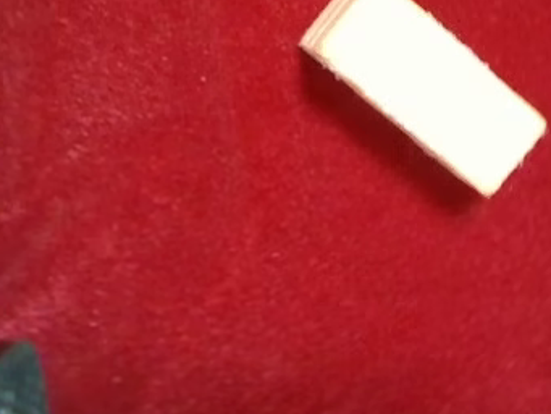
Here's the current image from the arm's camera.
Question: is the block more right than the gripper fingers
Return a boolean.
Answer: false

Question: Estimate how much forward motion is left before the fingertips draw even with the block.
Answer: 142 millimetres

